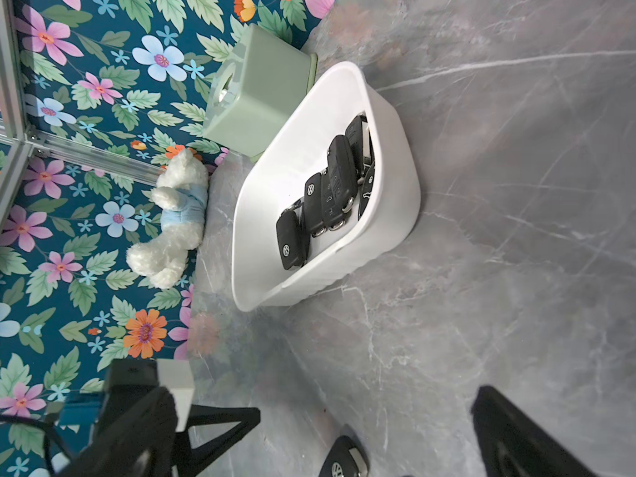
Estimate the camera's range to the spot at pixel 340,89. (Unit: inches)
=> approximately 11.0in
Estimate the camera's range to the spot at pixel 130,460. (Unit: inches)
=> approximately 3.3in
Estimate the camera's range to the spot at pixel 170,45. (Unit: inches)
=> approximately 20.5in
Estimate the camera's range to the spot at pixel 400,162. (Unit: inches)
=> approximately 8.6in
